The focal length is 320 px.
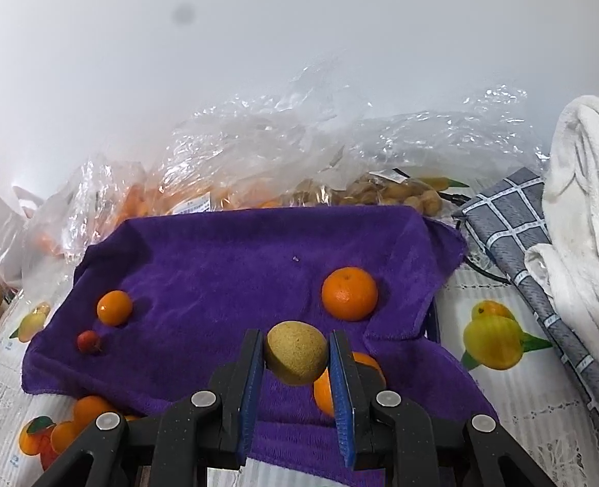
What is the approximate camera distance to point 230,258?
30.8cm

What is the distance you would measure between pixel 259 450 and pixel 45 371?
20.1cm

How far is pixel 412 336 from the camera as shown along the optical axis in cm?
19.1

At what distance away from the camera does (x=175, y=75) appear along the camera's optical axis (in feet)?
1.145

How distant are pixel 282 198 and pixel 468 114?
19.7 cm

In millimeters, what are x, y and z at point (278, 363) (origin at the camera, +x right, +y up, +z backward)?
(-7, -42, -105)

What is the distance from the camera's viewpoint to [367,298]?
0.702 ft

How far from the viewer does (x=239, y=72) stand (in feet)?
1.116

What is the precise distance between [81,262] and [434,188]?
396 millimetres

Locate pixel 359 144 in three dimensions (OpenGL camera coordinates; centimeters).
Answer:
(5.3, 8.9, -27.1)

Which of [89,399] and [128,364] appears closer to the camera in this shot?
[89,399]

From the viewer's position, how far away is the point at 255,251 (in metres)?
0.309

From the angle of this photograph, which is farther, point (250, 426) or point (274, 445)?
point (274, 445)

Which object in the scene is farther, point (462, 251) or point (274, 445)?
point (462, 251)

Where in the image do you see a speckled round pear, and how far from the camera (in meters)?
(296, 351), 0.105 meters

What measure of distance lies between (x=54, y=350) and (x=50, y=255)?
270 millimetres

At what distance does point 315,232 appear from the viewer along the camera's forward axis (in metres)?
0.296

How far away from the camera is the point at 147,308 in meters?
0.269
